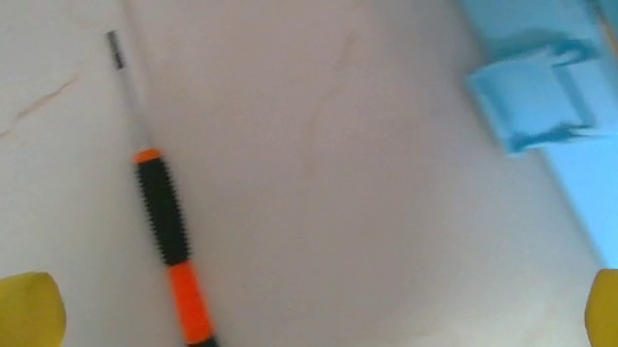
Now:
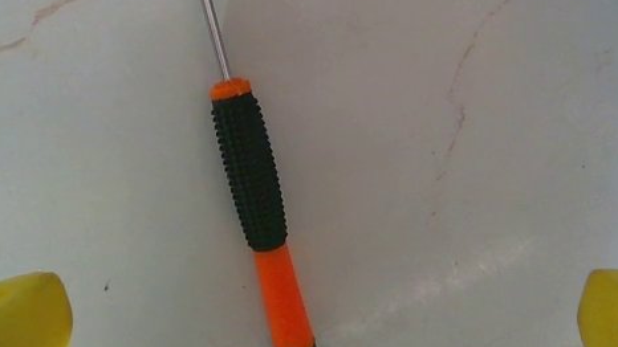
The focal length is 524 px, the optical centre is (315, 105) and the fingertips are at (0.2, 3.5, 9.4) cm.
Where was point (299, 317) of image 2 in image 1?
[200, 312]
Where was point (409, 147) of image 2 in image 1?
[275, 191]
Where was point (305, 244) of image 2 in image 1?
[205, 262]
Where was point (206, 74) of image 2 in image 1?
[133, 148]
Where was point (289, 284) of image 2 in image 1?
[193, 289]
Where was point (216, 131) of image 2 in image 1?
[141, 184]
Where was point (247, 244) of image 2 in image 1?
[163, 262]
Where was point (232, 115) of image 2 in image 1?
[151, 173]
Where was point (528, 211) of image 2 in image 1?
[367, 232]
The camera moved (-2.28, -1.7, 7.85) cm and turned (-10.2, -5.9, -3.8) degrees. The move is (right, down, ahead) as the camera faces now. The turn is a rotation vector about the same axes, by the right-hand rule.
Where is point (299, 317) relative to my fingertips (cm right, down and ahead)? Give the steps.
Match in image 1: (200, 312)
Lens distortion: small
Corrected for the turn = (200, 312) rotated by (10.2, 5.9, 3.8) degrees = (250, 202)
Disparity in y = 202 - 317 = -115 px
Pixels from centre = 202 - 105 = 97 px
Depth = (focal length * move down - pixels from centre * move ahead) / disparity = (524 * (-1.7) - 97 * 7.85) / (-115) = (-890.8 - 761.45) / (-115) = -1652.25 / (-115) = 14.4 cm
Right of the camera = (x - centre x) * depth / focal length = (299 - 315) * 14.4 / 524 = -0.4 cm
Down from the camera = (y - centre y) * depth / focal length = (317 - 105) * 14.4 / 524 = 5.8 cm
From the fingertips = (right, down, depth) - fingertips = (-0.4, 5.8, 14.4) - (0.2, 3.5, 9.4) = (-0.6, 2.3, 5.0) cm
Between the fingers? no
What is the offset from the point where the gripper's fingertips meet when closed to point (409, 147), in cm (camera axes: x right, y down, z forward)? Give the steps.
Match in image 1: (275, 191)
Lens distortion: small
Corrected for the turn = (275, 191) rotated by (10.2, 5.9, 3.8) degrees = (327, 96)
Disparity in x = 327 - 409 = -82 px
Pixels from centre = 327 - 315 = 12 px
Depth = (focal length * move right - pixels from centre * move ahead) / disparity = (524 * (-2.28) - 12 * 7.85) / (-82) = (-1194.72 - 94.2) / (-82) = -1288.92 / (-82) = 15.7 cm
Right of the camera = (x - centre x) * depth / focal length = (409 - 315) * 15.7 / 524 = 2.8 cm
Down from the camera = (y - centre y) * depth / focal length = (147 - 105) * 15.7 / 524 = 1.3 cm
From the fingertips = (right, down, depth) - fingertips = (2.8, 1.3, 15.7) - (0.2, 3.5, 9.4) = (2.6, -2.2, 6.3) cm
Between the fingers? no
